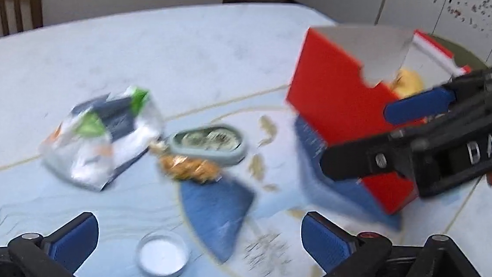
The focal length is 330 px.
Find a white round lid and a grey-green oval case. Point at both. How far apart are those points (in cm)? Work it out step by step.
White round lid: pixel (161, 251), depth ≈ 24.8 cm
Grey-green oval case: pixel (221, 144), depth ≈ 32.8 cm
Offset in the image plane ≈ 9.8 cm
Depth offset = 32.8 − 24.8 = 8.0 cm
Total distance = √(offset in the image plane² + depth offset²) = √(9.8² + 8.0²) = 12.7 cm
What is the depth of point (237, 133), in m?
0.342
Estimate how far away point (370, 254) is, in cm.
8.0
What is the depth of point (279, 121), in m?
0.389
